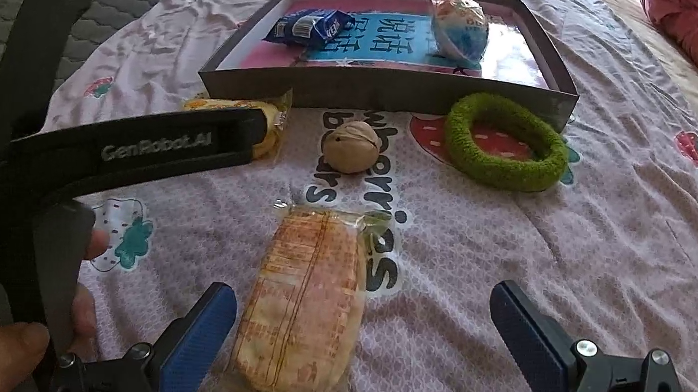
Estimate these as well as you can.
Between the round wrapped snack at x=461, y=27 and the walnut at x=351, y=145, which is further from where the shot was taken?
The round wrapped snack
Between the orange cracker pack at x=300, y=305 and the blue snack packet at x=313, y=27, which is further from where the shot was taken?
The blue snack packet
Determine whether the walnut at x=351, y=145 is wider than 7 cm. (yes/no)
No
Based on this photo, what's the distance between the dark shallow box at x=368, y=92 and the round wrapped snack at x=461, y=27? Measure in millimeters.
100 mm
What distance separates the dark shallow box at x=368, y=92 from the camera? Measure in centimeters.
21 cm
